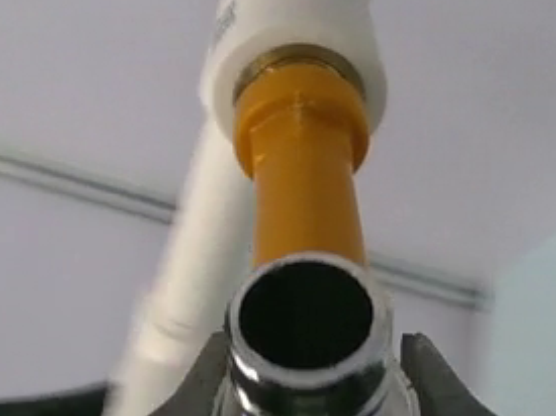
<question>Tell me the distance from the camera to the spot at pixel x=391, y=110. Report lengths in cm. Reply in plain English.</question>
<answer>The picture puts the spot at pixel x=391, y=110 at a depth of 73.7 centimetres.</answer>
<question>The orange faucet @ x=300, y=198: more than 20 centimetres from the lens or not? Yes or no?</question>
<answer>no</answer>
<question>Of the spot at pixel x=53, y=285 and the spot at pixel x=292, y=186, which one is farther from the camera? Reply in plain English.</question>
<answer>In this photo, of the spot at pixel x=292, y=186 and the spot at pixel x=53, y=285, the more distant one is the spot at pixel x=53, y=285.</answer>
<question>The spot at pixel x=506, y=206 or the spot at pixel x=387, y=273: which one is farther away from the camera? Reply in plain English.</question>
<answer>Looking at the spot at pixel x=506, y=206 and the spot at pixel x=387, y=273, the one further back is the spot at pixel x=387, y=273.</answer>
